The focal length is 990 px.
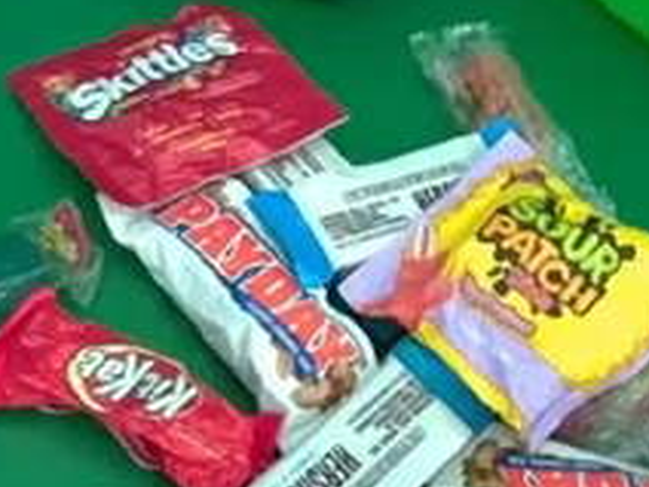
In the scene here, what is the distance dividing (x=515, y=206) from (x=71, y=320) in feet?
0.426

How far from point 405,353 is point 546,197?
2.50 inches

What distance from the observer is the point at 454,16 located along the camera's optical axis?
372 mm

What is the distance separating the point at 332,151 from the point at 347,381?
80mm

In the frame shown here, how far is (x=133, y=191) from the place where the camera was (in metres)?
0.289

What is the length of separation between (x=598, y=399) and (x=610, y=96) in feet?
0.412

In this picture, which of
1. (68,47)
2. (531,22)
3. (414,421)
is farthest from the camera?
(531,22)

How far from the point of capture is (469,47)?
36.0 centimetres

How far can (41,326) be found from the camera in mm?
257

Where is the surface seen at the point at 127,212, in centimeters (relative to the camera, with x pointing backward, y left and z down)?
(-28.5, 5.8, -0.9)

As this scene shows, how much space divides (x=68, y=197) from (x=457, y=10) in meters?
0.159

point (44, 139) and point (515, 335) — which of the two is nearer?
point (515, 335)

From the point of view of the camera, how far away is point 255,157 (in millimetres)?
304

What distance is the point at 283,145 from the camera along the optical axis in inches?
12.18

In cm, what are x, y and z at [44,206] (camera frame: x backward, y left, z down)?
(-29.1, 8.4, -1.1)

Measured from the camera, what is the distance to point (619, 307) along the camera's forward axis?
0.948ft

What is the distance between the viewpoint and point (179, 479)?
245 mm

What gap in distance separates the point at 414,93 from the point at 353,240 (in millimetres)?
79

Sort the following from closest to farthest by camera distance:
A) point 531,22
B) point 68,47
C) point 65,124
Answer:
point 65,124
point 68,47
point 531,22

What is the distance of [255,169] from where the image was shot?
1.001 feet

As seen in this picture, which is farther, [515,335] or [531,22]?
[531,22]

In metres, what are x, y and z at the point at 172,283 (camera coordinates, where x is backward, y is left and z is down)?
(-0.277, 0.043, 0.011)

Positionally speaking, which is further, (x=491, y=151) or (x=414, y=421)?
(x=491, y=151)
